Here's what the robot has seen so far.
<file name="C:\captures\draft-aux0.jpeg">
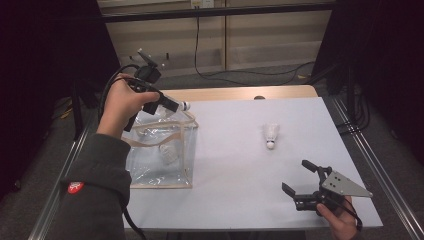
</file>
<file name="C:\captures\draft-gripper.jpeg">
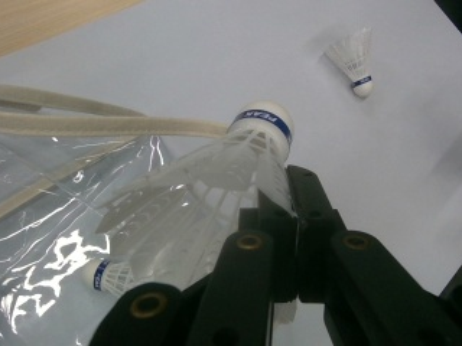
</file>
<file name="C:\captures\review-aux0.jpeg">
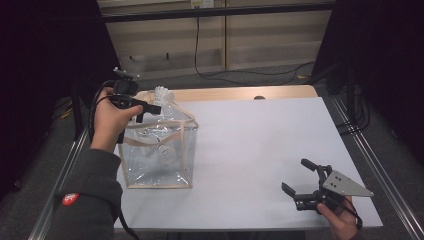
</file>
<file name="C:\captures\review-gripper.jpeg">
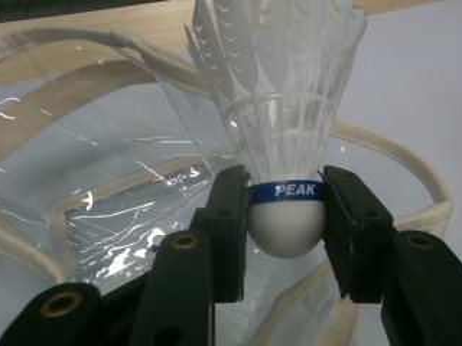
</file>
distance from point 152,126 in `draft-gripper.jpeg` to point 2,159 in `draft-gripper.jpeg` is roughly 20.6 centimeters
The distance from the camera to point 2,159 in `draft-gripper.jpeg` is 30.3 centimeters.
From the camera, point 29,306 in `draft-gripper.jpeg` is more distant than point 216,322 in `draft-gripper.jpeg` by 23.1 centimeters.
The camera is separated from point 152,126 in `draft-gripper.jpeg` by 18.1 centimeters.
